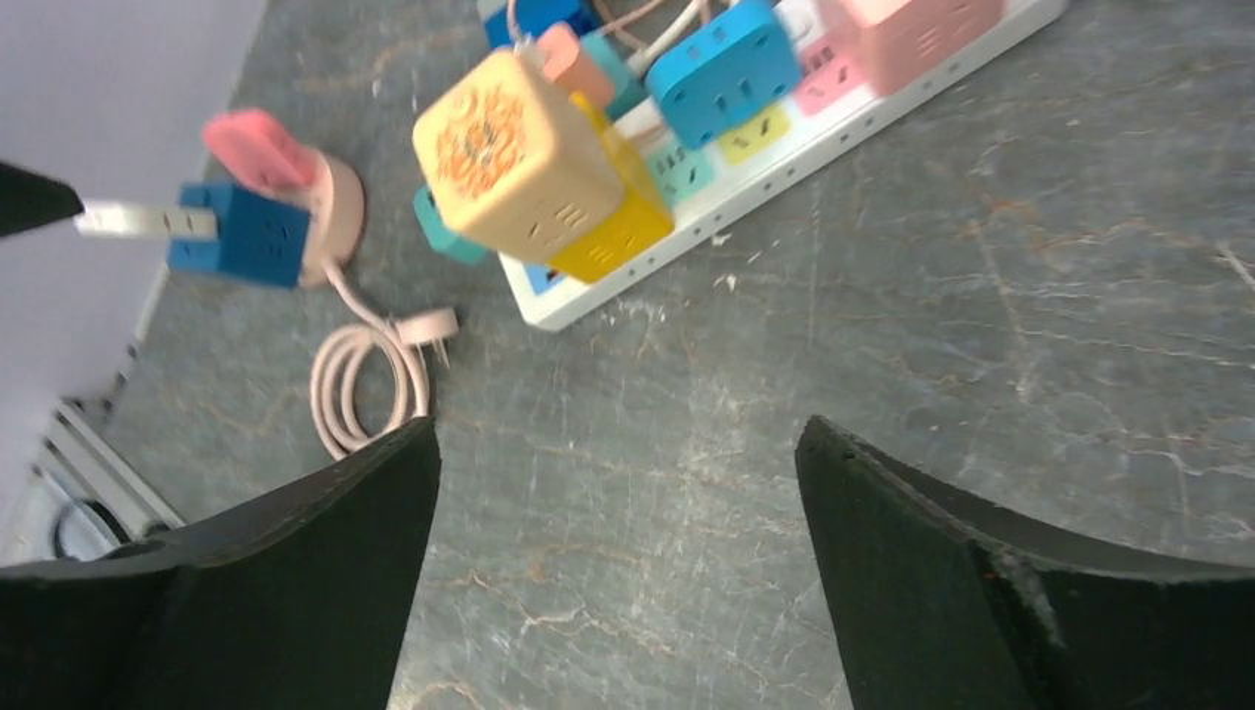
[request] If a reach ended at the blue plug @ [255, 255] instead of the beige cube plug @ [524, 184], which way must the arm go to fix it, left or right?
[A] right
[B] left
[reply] A
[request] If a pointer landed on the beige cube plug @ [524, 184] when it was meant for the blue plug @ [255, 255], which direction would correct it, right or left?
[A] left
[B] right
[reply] A
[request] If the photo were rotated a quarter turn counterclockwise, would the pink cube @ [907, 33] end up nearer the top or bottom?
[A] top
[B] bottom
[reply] A
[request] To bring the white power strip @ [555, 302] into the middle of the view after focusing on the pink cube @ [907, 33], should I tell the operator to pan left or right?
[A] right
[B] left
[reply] B
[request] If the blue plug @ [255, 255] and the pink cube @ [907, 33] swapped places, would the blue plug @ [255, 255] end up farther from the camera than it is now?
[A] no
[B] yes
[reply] A
